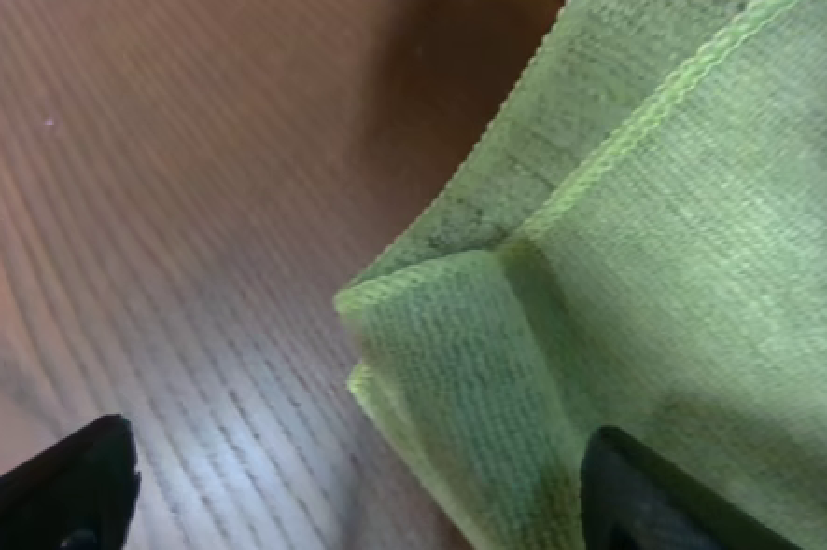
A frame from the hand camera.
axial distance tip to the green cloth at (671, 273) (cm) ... 2.5
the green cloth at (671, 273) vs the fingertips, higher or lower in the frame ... higher
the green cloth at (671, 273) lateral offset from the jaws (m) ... 0.056 right
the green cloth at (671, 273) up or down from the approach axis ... up
